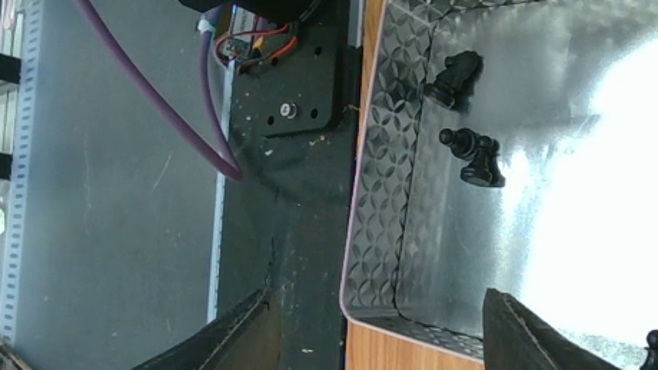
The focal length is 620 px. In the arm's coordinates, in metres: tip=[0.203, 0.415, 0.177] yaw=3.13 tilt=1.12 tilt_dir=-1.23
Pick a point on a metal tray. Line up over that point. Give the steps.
Metal tray: at (628, 30)
Spot straight below the gripper: (579, 310)
Error right in the picture ~ 0.031 m
Error up in the picture ~ 0.124 m
Picture right, in the arm's axes = (cos(yaw), sin(yaw)) = (cos(3.13), sin(3.13)) = (-1.000, 0.012)
Picture up, in the arm's axes = (-sin(yaw), cos(yaw)) = (-0.012, -1.000)
Move = error right * picture right + error up * picture up = 0.031 * (-1.000, 0.012) + 0.124 * (-0.012, -1.000) = (-0.032, -0.124) m
New position = tip + move = (0.203, 0.415) + (-0.032, -0.124) = (0.171, 0.291) m
Length of the move = sqrt((-0.032)**2 + (-0.124)**2) = 0.128 m
Lined up already (within 0.02 m)? 0.128 >= 0.02, so no
